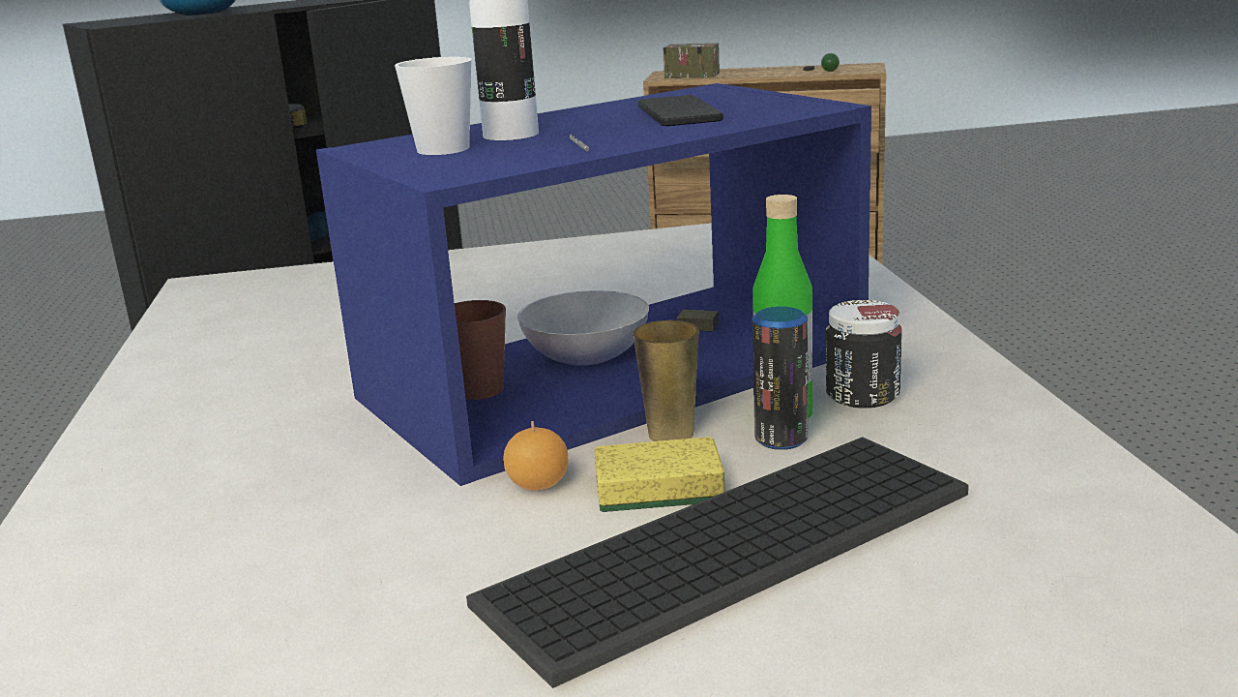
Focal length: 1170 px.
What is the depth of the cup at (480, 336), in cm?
133.7
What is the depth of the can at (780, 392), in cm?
115.4
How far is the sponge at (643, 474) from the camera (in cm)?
104.9
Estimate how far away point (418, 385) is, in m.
1.150
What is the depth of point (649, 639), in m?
0.861
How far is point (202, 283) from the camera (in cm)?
181.1
